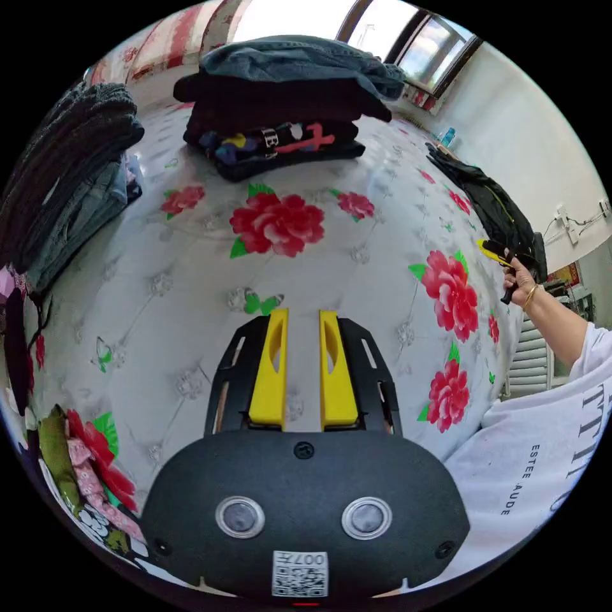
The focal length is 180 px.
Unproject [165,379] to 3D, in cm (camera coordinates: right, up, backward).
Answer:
(-16.6, -8.0, -15.8)

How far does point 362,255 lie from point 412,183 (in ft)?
1.271

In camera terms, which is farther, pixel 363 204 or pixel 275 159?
pixel 363 204

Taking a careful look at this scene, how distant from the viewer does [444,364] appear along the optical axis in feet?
0.799

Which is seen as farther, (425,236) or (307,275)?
(425,236)

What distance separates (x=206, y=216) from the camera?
225 millimetres

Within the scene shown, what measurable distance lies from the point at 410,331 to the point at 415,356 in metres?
0.039

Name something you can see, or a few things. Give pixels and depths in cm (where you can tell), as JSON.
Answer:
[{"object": "white quilted bed cover", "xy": [357, 255], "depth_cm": 26.0}, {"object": "black long pants", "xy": [494, 201]}]

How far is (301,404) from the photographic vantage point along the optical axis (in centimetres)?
18.7

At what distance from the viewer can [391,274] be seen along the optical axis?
0.870 ft

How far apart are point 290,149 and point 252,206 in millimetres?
140

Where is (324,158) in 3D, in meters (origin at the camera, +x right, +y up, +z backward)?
(0.037, 0.343, -0.317)

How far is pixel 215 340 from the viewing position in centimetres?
18.6

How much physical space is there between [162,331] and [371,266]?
301 mm

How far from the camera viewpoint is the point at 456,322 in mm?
274

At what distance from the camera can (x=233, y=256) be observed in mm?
218

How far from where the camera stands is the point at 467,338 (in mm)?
272
